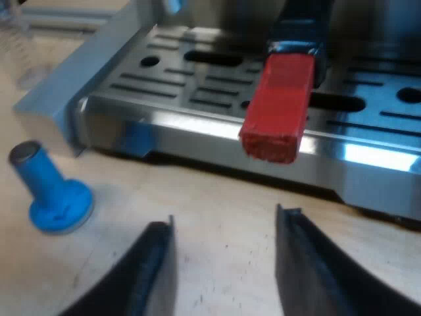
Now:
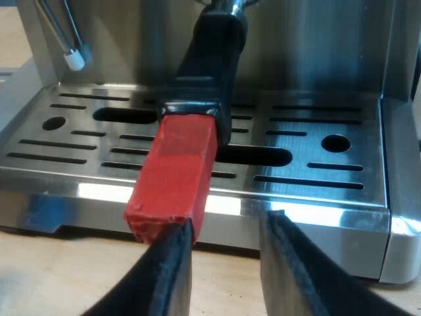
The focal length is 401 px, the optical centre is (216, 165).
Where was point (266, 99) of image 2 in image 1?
[347, 49]
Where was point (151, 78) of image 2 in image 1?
[238, 24]
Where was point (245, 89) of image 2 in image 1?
[327, 38]
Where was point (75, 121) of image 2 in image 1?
[168, 60]
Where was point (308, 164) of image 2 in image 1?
[380, 113]
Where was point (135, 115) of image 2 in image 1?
[220, 58]
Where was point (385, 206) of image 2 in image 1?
out of view
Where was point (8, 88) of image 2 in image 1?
[109, 28]
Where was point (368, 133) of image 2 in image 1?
out of view
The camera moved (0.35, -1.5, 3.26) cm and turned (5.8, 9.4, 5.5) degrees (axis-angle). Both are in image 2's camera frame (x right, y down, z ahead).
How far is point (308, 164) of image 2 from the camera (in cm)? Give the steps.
In image 1: (380, 113)
Lens distortion: small
Corrected for the turn = (380, 113) rotated by (-5.8, -9.4, -5.5) degrees = (303, 144)
Disparity in y = 144 - 164 = -20 px
Pixels from centre = 144 - 165 = -21 px
Depth = (focal length * move down - pixels from centre * move ahead) / disparity = (401 * (-1.5) - (-21) * 3.26) / (-20) = (-601.5 - (-68.46)) / (-20) = -533.04 / (-20) = 26.7 cm
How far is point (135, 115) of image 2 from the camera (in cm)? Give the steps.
In image 1: (220, 58)
Lens distortion: small
Corrected for the turn = (220, 58) rotated by (-5.8, -9.4, -5.5) degrees = (146, 103)
Disparity in y = 103 - 115 = -12 px
Pixels from centre = 103 - 165 = -62 px
Depth = (focal length * move down - pixels from centre * move ahead) / disparity = (401 * (-1.5) - (-62) * 3.26) / (-12) = (-601.5 - (-202.12)) / (-12) = -399.38 / (-12) = 33.3 cm
